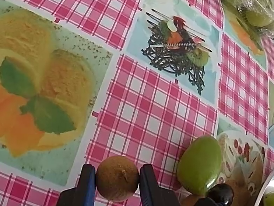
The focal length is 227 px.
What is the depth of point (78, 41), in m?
0.178
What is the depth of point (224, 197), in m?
0.184
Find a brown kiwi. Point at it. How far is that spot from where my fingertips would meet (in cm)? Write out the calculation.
Where the fingertips would meet: pixel (114, 172), depth ≈ 13.1 cm
Brown kiwi: pixel (116, 184), depth ≈ 11.5 cm
Forward = object depth − fingertip depth = 11.5 − 13.1 = -1.6 cm
Right of the fingertips ≈ 0.1 cm
Down from the fingertips ≈ 0.2 cm
Total distance = √(forward² + right² + down²) = √((-1.6)² + 0.1² + 0.2²) = 1.6 cm
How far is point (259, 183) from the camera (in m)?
0.247
